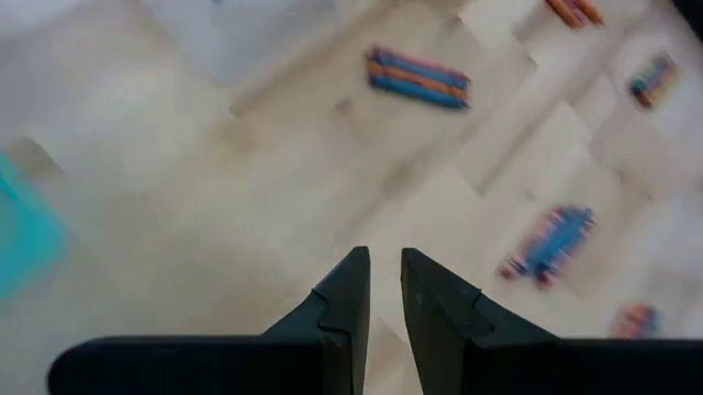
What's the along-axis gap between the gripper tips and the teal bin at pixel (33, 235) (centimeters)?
7.0 cm.
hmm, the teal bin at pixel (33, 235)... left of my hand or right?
Left.
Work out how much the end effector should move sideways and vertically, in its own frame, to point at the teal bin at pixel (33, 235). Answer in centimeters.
17.9 cm left / 2.5 cm down.
